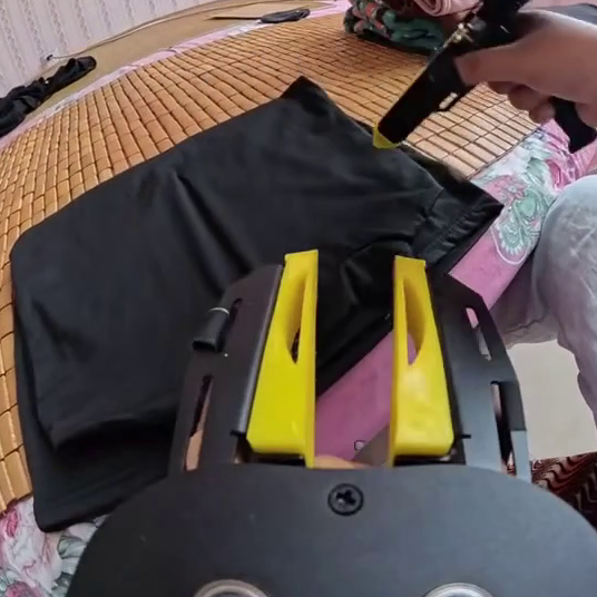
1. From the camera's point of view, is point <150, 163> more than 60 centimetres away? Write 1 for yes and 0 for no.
0
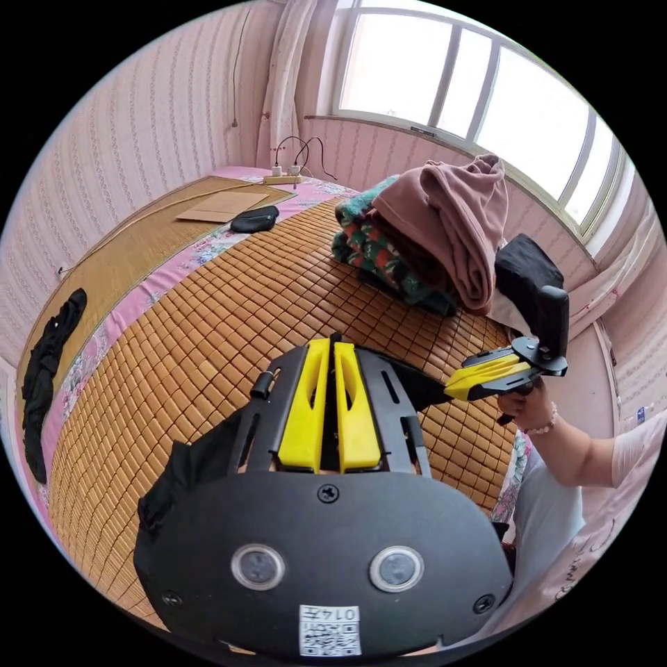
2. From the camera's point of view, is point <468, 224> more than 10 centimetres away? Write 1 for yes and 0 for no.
1
